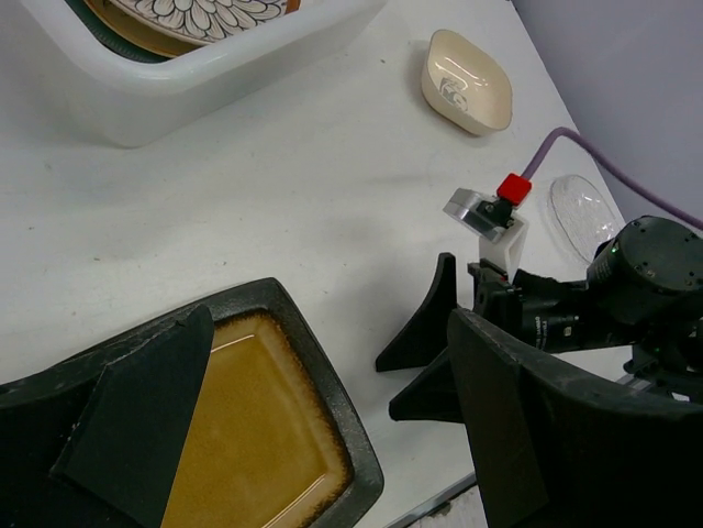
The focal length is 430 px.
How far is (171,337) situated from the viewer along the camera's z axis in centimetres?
11.7

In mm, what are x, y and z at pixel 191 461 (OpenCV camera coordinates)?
(-104, 132, 294)

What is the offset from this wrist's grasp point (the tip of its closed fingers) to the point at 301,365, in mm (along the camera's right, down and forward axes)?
(-28, 60, 192)

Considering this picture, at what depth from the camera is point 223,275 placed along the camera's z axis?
356mm

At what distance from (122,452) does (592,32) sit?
3.054 feet

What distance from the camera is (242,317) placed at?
33.4cm

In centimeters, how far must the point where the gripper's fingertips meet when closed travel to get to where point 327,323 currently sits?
23.9

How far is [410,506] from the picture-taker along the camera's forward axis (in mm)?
365

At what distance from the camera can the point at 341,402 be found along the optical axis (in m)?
0.34

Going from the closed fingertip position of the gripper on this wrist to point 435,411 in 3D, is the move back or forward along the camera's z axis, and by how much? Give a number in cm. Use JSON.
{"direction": "forward", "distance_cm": 16.1}

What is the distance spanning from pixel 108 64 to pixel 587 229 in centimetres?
63.2

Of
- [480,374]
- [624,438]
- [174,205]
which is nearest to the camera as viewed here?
[624,438]

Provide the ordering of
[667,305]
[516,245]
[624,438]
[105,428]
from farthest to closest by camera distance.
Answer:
[516,245] → [667,305] → [105,428] → [624,438]

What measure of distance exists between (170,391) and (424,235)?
0.39 m

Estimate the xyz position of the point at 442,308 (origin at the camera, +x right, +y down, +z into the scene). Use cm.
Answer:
(8.7, 3.6, 38.1)

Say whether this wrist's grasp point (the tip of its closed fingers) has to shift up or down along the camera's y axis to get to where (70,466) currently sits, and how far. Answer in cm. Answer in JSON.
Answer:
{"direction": "down", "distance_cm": 1.8}

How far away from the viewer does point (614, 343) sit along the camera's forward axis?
31.8 centimetres

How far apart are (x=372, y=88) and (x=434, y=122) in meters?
0.09

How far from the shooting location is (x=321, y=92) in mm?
479

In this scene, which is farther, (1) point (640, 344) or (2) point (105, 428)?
(1) point (640, 344)

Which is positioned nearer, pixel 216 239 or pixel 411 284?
pixel 216 239

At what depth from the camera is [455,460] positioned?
39.9 centimetres

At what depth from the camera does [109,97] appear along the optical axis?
0.27 metres

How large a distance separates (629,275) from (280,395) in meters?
0.26

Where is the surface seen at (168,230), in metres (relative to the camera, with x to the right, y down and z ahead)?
(-0.141, -0.031, 0.348)

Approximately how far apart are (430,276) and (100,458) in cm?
40.3

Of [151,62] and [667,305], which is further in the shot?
[151,62]
